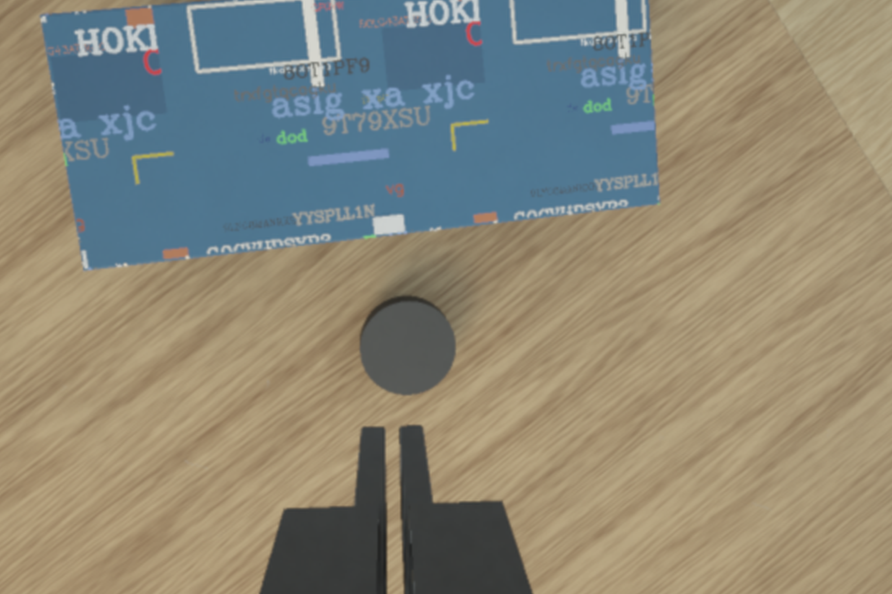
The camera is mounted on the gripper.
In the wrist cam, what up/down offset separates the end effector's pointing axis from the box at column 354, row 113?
up 8.2 centimeters
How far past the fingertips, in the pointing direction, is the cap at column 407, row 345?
~10.7 centimeters
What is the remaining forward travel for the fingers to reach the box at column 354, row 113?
~5.1 centimeters
